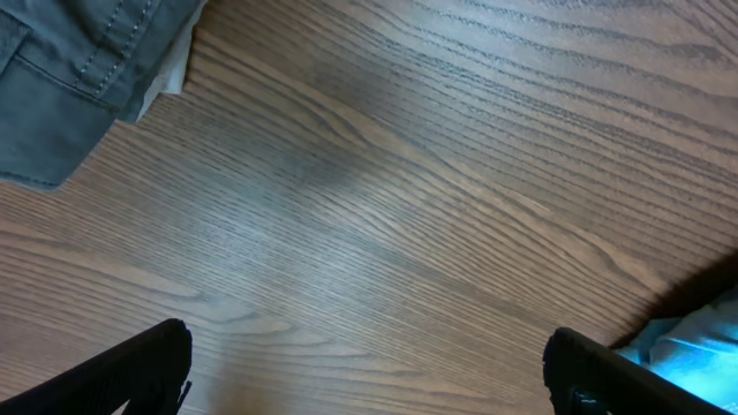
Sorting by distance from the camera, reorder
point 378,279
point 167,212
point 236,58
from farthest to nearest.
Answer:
point 378,279, point 167,212, point 236,58

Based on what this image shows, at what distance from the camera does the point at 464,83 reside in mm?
203

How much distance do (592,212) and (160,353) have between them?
250 millimetres

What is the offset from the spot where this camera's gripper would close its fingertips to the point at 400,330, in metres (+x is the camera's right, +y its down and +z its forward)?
(0.024, 0.057, 0.185)

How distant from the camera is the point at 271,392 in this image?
0.307m

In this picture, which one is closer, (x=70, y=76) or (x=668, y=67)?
(x=70, y=76)

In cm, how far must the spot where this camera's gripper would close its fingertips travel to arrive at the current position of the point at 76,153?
12.6

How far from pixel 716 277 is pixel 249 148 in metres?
0.336

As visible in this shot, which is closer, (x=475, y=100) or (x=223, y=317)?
(x=475, y=100)

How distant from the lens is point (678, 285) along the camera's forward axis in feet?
0.891

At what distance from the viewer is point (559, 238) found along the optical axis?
25.0 centimetres

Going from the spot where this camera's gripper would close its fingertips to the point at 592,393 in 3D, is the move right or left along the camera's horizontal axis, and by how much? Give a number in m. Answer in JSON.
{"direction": "right", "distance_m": 0.047}

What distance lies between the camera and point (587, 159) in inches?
8.87

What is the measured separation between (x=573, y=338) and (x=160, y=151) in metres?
0.220

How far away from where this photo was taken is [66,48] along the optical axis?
0.117 m

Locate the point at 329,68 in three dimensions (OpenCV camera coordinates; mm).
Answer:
(-22, -74, 197)

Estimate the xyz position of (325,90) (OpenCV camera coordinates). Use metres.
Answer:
(-0.024, -0.064, 0.202)

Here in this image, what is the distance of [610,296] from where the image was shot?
10.81 inches

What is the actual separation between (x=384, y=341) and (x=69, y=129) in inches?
9.19

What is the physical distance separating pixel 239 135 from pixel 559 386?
0.190 m

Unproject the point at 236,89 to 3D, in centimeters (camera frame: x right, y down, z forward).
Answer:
(-7.2, -6.4, 20.0)

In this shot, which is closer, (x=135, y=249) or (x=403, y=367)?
(x=135, y=249)

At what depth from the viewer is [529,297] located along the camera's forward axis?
0.272 meters

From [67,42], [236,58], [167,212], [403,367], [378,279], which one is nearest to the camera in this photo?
[67,42]

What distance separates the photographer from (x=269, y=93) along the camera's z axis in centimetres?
20.2

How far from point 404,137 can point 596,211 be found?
0.451 feet

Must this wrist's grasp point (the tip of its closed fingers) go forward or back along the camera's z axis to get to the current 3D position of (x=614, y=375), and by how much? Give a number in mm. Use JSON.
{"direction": "back", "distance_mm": 25}
